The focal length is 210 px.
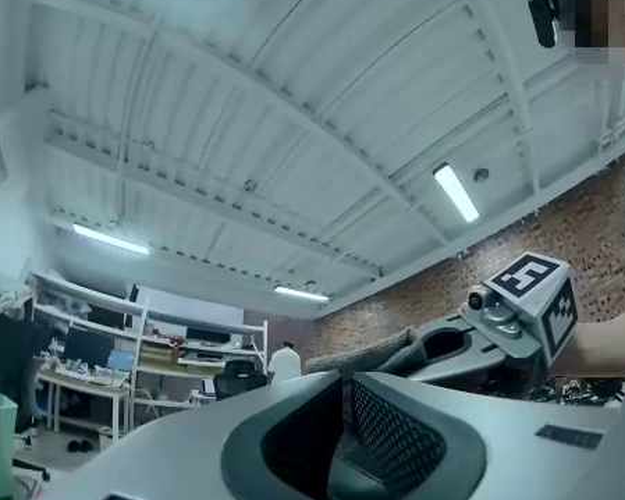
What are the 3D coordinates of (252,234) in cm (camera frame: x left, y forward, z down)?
(98.8, 350.0, -25.6)

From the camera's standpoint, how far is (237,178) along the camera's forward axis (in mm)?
2545

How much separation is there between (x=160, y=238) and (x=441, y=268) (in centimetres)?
517.2

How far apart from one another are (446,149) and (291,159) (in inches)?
72.55

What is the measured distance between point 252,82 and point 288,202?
1.604 meters

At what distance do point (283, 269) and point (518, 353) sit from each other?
4496mm

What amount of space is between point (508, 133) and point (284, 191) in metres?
3.010

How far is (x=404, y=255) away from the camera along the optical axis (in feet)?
13.614

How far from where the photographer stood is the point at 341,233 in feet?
11.619

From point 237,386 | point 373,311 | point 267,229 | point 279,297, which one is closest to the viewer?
point 237,386

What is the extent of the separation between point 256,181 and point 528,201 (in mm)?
4338

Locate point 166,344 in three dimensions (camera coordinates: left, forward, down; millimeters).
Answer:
(2235, 2750, 1344)

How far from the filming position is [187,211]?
297.0 centimetres

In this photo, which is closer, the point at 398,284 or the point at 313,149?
the point at 313,149

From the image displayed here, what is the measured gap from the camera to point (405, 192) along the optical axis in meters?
2.757

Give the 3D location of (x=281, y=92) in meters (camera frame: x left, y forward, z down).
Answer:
(0.317, 1.681, -1.395)

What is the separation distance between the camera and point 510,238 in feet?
8.576

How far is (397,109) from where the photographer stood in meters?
1.836

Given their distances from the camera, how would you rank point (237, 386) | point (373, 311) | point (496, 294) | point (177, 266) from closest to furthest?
point (496, 294), point (237, 386), point (177, 266), point (373, 311)

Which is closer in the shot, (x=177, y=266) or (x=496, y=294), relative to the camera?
(x=496, y=294)

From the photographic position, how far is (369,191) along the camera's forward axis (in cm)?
275.4

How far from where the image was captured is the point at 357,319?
4718mm

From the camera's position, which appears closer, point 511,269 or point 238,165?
point 511,269
